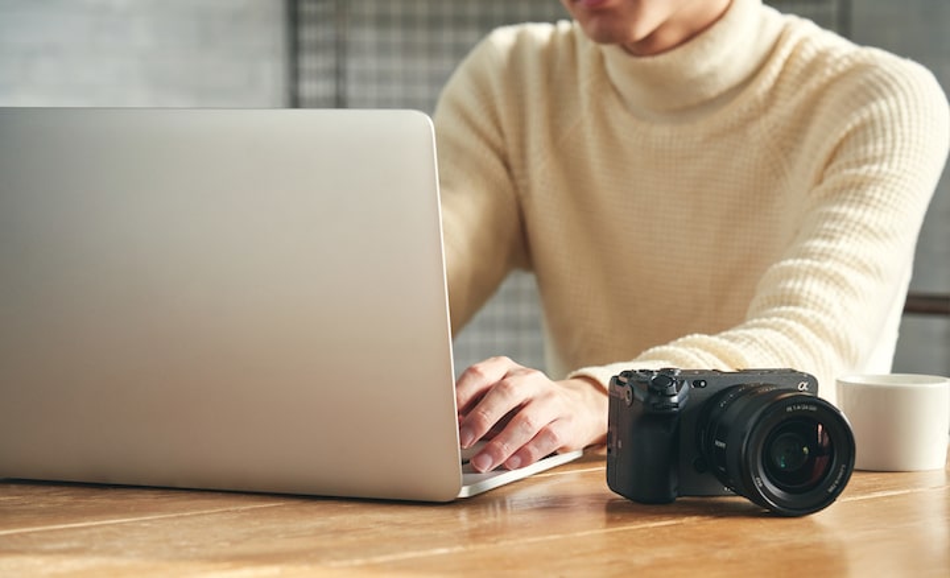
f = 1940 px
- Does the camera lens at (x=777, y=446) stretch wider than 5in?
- Nope
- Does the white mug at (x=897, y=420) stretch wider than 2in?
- Yep
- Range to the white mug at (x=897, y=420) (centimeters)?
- About 131.3cm.
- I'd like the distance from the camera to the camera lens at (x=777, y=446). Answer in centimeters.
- Maybe 116.7cm.
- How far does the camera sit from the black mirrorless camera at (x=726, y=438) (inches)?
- It's 45.6in away.
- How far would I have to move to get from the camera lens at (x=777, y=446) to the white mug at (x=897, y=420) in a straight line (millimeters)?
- That's roughly 179mm.
